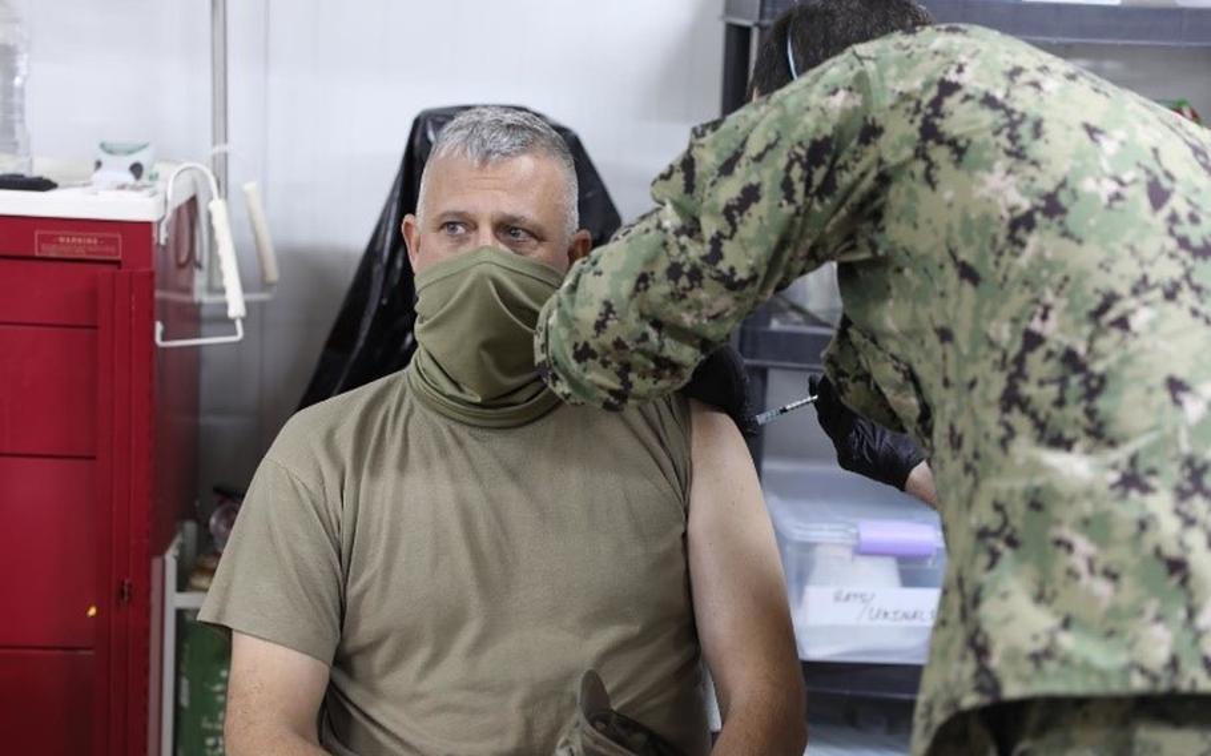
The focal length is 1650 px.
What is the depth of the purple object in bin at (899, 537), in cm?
287.7
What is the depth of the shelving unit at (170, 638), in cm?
272.9
